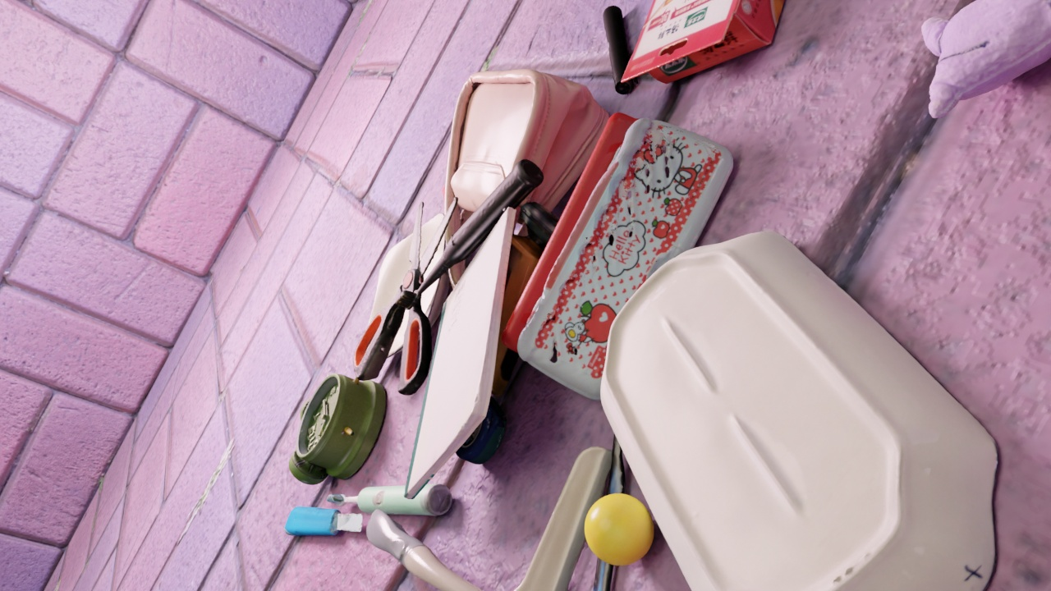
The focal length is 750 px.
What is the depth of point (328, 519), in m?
0.809
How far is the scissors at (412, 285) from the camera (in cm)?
78.3
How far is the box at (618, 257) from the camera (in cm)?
56.7
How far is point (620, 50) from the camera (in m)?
0.718
